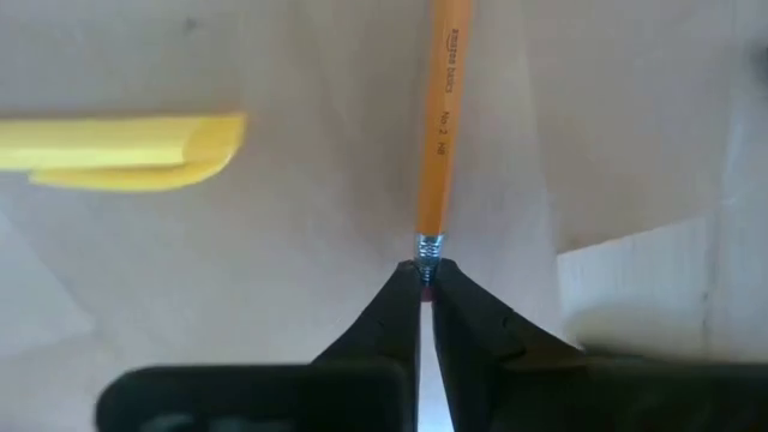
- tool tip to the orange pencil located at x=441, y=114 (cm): 5
